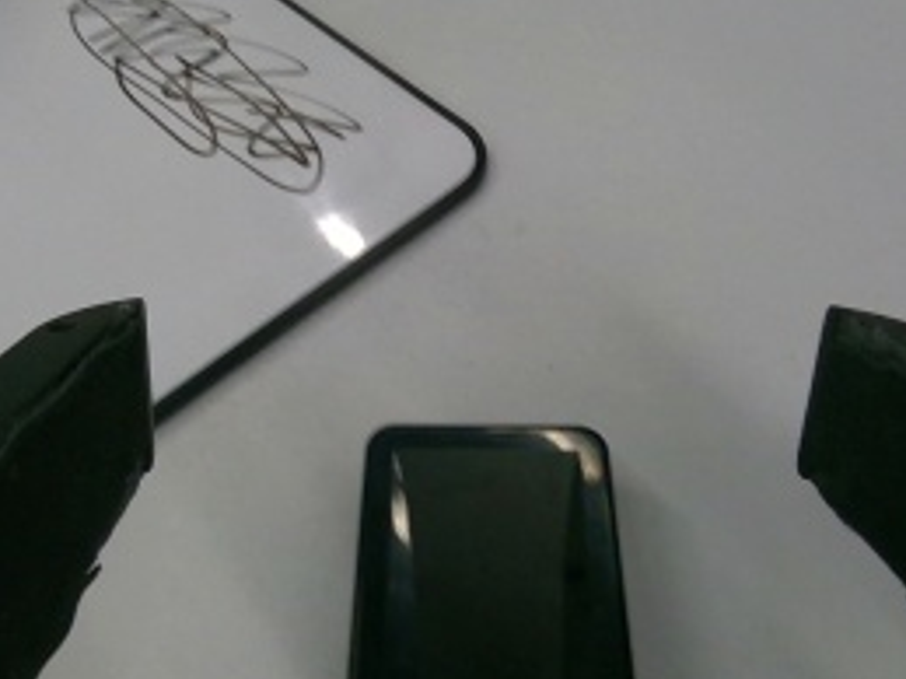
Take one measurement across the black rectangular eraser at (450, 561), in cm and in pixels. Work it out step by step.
Real size ≈ 4.6 cm
Opposite edges: (358, 561), (617, 561)
Size in pixels = 617 - 358 = 259 px
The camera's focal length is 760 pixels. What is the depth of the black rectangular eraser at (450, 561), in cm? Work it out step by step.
Distance = focal length · real size / size in pixels = 760 · 4.6 / 259 = 13.5 cm
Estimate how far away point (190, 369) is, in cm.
19.2
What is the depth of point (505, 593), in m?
0.13
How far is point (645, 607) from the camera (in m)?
0.15
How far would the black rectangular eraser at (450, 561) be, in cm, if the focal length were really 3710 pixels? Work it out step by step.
Distance = focal length · real size / size in pixels = 3710 · 4.6 / 259 = 65.9 cm
